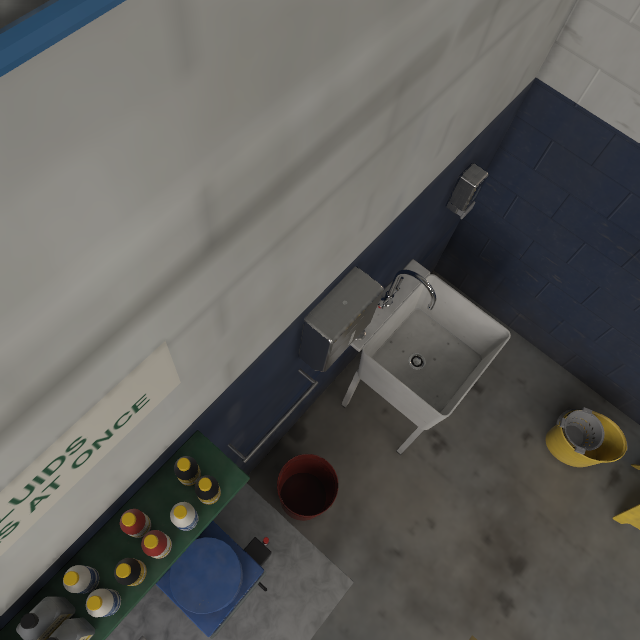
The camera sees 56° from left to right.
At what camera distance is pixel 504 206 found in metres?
3.119

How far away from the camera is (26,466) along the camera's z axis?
1.084 m

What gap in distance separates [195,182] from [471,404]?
2968mm

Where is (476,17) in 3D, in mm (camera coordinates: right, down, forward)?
(375, -725, 1441)

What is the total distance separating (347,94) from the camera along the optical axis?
1.145m

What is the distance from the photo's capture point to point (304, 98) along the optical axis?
101.9cm

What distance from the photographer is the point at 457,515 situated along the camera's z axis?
330.4 cm

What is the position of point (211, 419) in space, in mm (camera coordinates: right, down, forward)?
(-343, 315, 1904)

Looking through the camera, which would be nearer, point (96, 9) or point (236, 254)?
point (96, 9)

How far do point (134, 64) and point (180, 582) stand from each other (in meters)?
1.533

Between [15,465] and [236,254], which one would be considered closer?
[15,465]

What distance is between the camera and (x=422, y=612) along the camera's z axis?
3084mm

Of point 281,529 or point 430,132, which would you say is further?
point 281,529

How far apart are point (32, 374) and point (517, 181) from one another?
258.7 centimetres

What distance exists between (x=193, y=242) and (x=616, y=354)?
9.736 feet

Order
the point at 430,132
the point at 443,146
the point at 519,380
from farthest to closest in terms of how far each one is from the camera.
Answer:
the point at 519,380 → the point at 443,146 → the point at 430,132

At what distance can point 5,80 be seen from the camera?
0.546 meters

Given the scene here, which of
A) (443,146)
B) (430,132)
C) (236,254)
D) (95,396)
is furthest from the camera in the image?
(443,146)

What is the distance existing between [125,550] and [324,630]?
170.3 centimetres

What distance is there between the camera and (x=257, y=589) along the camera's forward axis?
224.2 centimetres

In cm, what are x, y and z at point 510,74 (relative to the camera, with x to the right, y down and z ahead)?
(66.5, -85.7, 210.0)

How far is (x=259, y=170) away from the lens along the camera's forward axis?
3.475 feet

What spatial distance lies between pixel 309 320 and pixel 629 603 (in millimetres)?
2552
